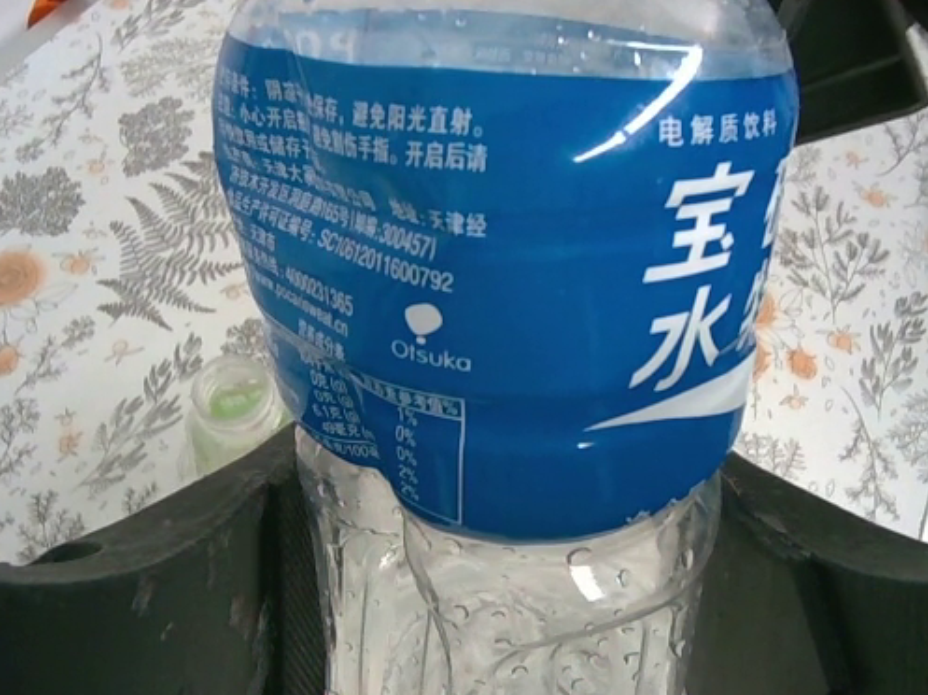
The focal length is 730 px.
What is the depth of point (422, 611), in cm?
8.8
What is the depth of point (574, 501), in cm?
7.2
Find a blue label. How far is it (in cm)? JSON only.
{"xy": [508, 268], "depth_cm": 6.0}
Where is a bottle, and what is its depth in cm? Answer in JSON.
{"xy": [505, 107], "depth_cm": 5.5}
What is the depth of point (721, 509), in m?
0.093
